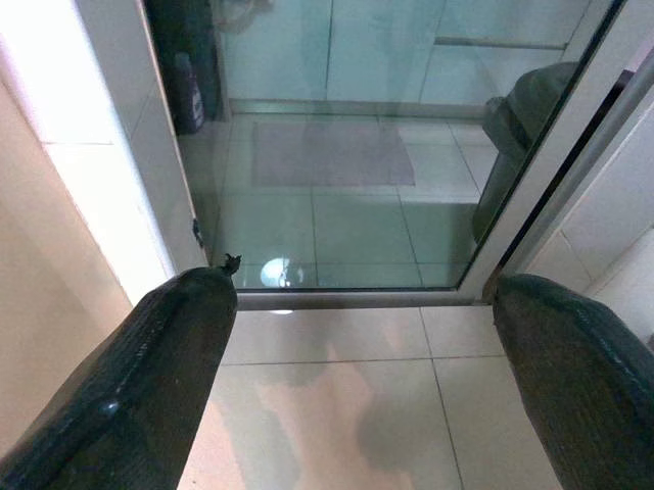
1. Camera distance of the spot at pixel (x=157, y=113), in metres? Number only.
0.427
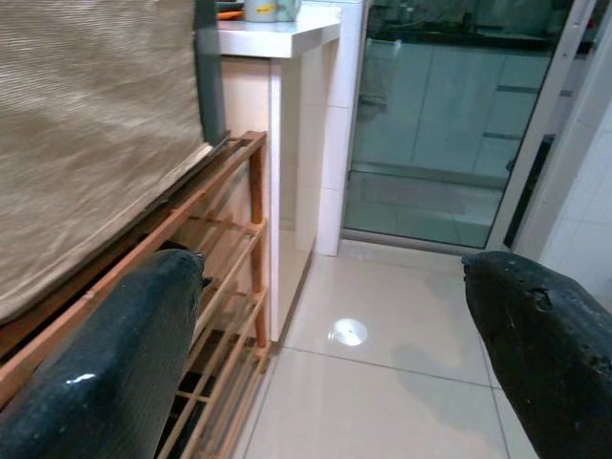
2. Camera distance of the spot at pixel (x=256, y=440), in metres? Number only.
0.835
